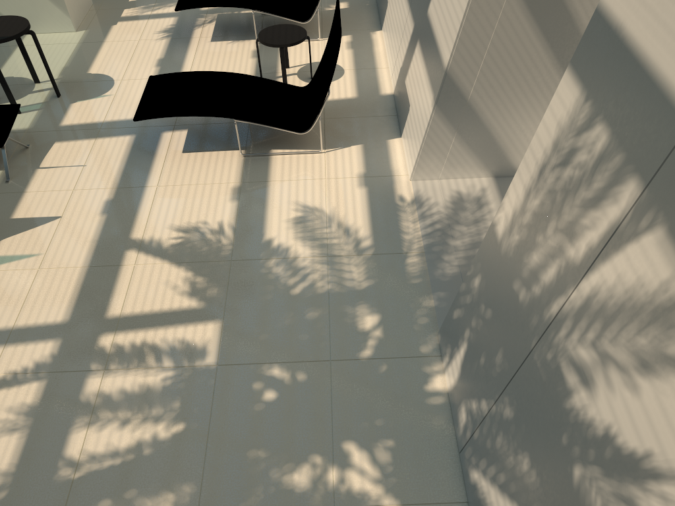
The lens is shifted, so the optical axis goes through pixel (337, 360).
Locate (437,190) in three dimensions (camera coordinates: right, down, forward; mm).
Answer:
(939, -1591, 5404)

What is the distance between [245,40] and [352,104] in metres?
2.26

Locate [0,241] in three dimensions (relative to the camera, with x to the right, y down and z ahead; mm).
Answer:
(-3015, -1059, 5138)

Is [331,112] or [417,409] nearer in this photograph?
[417,409]

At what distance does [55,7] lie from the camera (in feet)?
25.4

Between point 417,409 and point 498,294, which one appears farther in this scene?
point 417,409

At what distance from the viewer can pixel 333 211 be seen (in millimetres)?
5254

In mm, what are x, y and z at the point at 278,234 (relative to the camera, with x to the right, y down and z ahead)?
(-521, -1111, 5077)

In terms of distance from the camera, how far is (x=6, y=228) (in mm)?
5249

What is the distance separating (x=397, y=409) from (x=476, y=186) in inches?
105

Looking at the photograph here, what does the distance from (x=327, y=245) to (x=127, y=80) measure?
158 inches

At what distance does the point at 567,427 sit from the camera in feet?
8.15

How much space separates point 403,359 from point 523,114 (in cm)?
258

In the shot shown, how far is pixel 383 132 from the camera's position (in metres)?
6.08

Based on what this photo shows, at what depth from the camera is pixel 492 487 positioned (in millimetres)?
3134

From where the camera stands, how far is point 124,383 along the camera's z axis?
4.09 metres

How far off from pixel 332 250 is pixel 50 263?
2.42 meters

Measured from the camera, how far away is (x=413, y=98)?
565cm

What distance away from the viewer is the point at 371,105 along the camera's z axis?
6.45 metres

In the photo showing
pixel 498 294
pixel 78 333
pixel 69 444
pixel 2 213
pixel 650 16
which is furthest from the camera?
pixel 2 213

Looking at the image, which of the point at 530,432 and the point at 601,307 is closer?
the point at 601,307

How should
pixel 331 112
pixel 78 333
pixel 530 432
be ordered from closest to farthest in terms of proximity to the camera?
1. pixel 530 432
2. pixel 78 333
3. pixel 331 112

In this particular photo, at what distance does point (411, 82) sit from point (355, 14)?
308 centimetres
